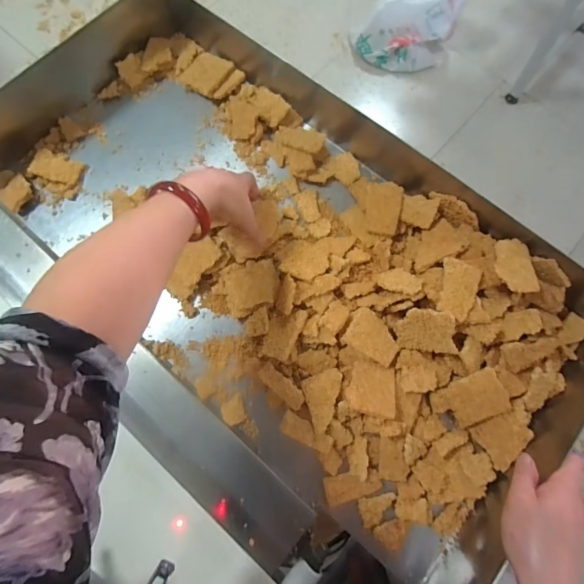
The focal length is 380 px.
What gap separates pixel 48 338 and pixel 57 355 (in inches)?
0.48

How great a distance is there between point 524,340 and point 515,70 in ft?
4.803

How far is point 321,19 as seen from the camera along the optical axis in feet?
5.112

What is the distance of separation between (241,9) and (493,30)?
40.96 inches

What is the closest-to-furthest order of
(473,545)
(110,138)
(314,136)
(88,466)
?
(88,466) → (473,545) → (314,136) → (110,138)

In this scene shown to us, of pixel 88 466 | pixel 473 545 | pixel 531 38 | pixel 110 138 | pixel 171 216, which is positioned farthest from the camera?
pixel 531 38

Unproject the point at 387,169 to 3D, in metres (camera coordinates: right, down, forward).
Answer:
(0.145, -0.184, 0.552)

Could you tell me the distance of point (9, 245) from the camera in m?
0.575

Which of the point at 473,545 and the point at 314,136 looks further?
the point at 314,136

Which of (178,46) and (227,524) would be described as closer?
(227,524)

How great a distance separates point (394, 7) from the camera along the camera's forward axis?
132.2 cm

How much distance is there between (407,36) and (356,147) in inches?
47.06

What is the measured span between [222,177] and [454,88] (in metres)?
1.396

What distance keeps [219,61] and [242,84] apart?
0.053 metres

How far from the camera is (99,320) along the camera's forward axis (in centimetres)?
27.7

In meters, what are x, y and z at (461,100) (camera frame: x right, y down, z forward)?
(0.667, -0.751, 1.403)

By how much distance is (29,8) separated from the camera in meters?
1.641

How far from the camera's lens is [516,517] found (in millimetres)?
338

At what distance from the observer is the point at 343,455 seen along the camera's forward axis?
466 mm

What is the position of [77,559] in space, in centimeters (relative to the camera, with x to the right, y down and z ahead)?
(-10.1, 12.7, 19.6)

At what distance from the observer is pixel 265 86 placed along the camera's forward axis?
0.599 meters

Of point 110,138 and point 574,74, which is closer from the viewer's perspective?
point 110,138

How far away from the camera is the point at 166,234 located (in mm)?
341
